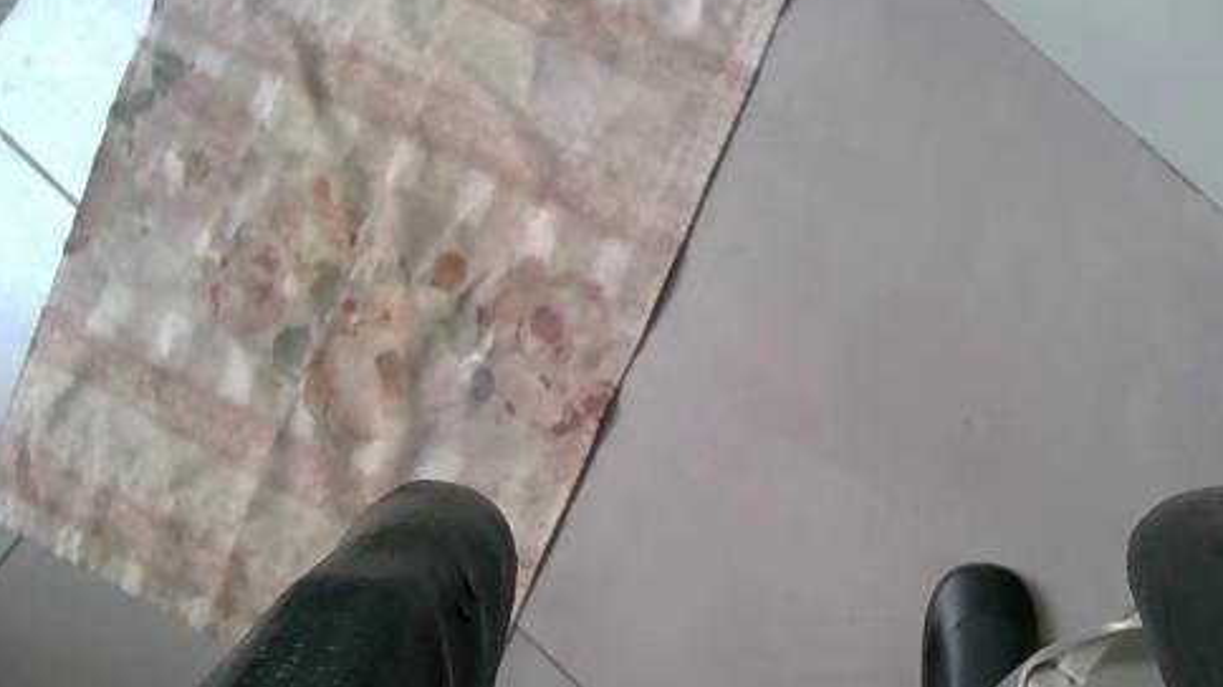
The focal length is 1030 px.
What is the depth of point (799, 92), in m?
0.629
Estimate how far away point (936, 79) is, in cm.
62.0
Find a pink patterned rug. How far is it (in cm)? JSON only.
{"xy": [408, 210], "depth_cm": 65.4}
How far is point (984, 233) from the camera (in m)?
0.625
